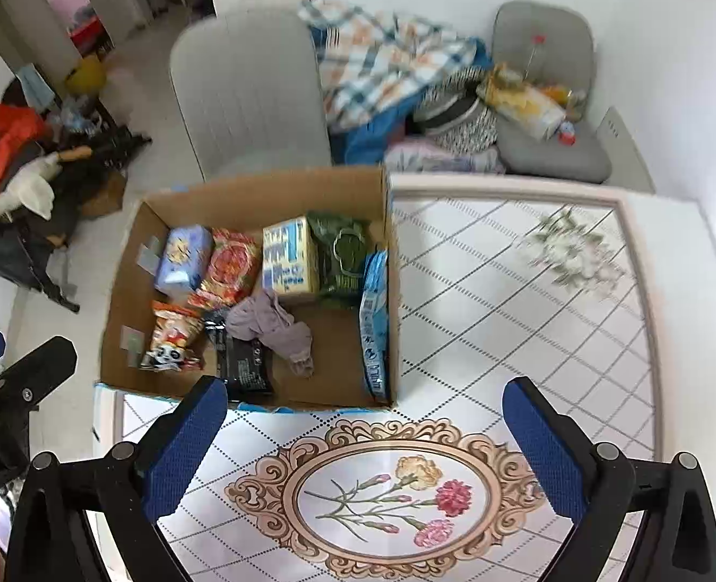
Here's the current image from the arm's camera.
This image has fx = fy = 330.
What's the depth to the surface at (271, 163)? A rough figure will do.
85 centimetres

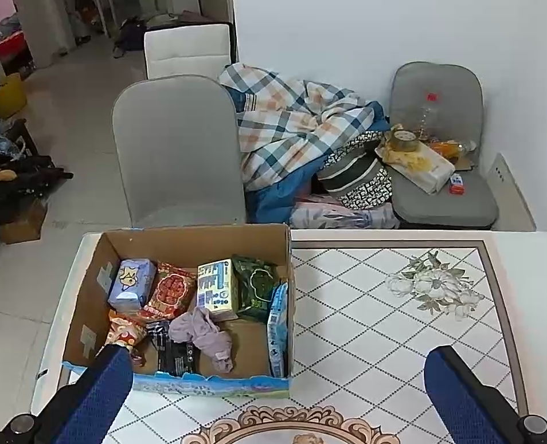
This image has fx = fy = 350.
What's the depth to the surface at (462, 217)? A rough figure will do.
108 centimetres

